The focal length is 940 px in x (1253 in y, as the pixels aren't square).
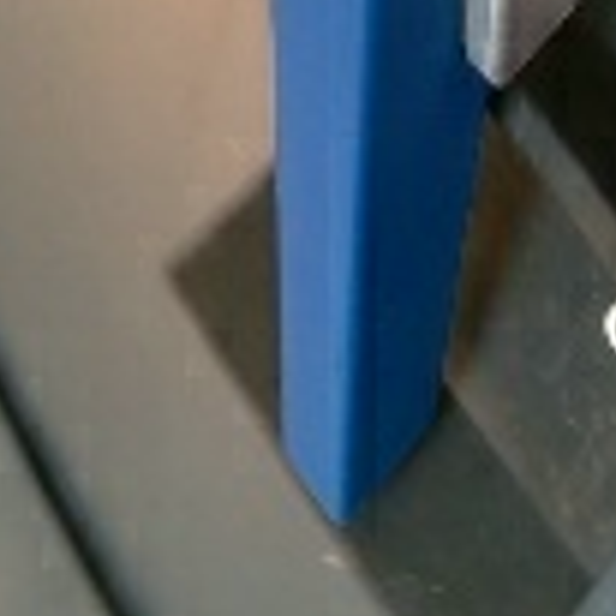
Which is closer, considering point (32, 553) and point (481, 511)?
point (481, 511)

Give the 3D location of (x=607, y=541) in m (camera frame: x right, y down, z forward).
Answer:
(0.071, 0.042, 0.223)

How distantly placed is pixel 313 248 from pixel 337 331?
15mm

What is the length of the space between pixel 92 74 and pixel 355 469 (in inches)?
6.46

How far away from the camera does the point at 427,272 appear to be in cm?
18.0

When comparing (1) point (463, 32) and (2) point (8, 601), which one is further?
(2) point (8, 601)

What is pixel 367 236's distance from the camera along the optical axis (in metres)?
0.158

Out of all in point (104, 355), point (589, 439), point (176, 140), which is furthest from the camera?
point (104, 355)

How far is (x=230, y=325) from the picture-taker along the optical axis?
0.253m

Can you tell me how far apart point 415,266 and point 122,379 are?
184 millimetres

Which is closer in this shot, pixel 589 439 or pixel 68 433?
pixel 589 439

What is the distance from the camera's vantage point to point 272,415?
0.802 ft

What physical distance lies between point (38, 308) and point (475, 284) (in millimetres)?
190

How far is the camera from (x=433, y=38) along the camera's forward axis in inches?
5.42

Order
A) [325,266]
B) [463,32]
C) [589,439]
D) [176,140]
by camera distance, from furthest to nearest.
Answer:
1. [176,140]
2. [589,439]
3. [325,266]
4. [463,32]

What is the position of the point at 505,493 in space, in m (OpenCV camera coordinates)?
(0.049, 0.034, 0.235)

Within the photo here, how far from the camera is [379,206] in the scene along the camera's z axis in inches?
6.09

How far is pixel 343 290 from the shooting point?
6.59 inches

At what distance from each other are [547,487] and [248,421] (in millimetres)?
105

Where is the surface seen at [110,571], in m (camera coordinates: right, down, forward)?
(-0.070, 0.070, 0.357)

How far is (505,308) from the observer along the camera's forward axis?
230 mm

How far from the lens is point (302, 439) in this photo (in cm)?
21.5

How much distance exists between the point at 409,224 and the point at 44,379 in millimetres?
233
